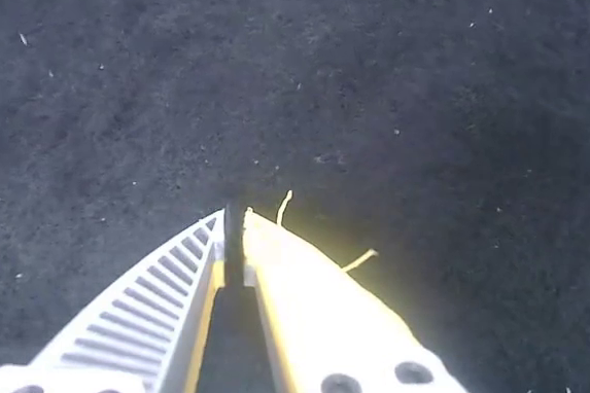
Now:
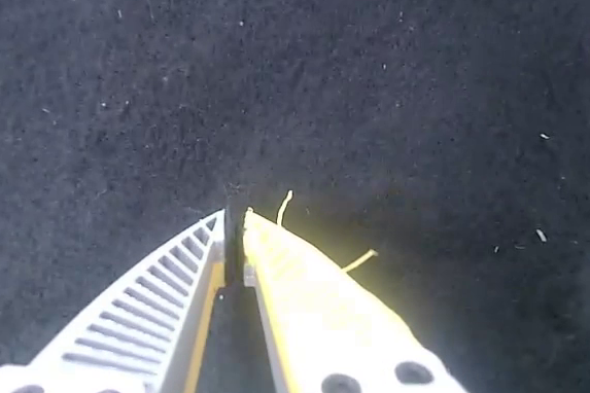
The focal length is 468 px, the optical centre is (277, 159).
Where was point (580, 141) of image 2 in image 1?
out of view
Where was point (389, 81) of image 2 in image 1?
[500, 224]
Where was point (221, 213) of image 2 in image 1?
moved
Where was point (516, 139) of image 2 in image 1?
[582, 309]
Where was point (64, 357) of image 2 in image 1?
on the gripper
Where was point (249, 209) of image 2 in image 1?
moved
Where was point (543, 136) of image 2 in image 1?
out of view
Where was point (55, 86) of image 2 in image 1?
[213, 125]
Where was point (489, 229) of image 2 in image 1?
[532, 376]
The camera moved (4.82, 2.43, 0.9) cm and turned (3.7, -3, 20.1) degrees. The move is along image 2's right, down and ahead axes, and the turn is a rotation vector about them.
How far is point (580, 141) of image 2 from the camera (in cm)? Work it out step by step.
Match in image 1: out of view, so can't triangulate
Depth ≈ 12.9 cm
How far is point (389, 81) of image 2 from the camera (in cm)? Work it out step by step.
Match in image 1: (500, 224)
Lens distortion: small
Corrected for the turn = (500, 224) rotated by (-3.7, 3, -20.1) degrees = (546, 169)
Disparity in x = 546 - 389 = 157 px
Pixels from centre = 546 - 277 = 269 px
Depth = (focal length * move right - pixels from centre * move ahead) / disparity = (468 * 4.82 - 269 * 0.9) / 157 = (2255.76 - 242.1) / 157 = 2013.66 / 157 = 12.8 cm
